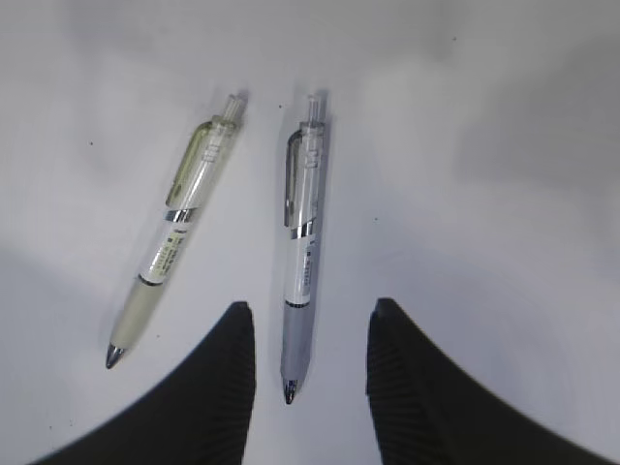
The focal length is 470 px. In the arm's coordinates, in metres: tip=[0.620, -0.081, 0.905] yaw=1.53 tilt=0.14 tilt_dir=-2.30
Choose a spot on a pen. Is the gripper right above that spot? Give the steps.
Pen: at (211, 138)
Where the gripper would land: (326, 195)
Error right in the picture ≈ -0.050 m
Error up in the picture ≈ 0.027 m
Picture right, in the arm's axes = (cos(yaw), sin(yaw)) = (cos(1.53), sin(1.53)) = (0.041, 0.999)
Picture up, in the arm's axes = (-sin(yaw), cos(yaw)) = (-0.999, 0.041)
Move = error right · picture right + error up · picture up = -0.050 · (0.041, 0.999) + 0.027 · (-0.999, 0.041) = (-0.029, -0.049) m
New position = tip + move = (0.620, -0.081) + (-0.029, -0.049) = (0.591, -0.130) m
Length of the move = √((-0.029)² + (-0.049)²) = 0.057 m
Lined up (within 0.02 m)? 0.057 ≥ 0.02, so no
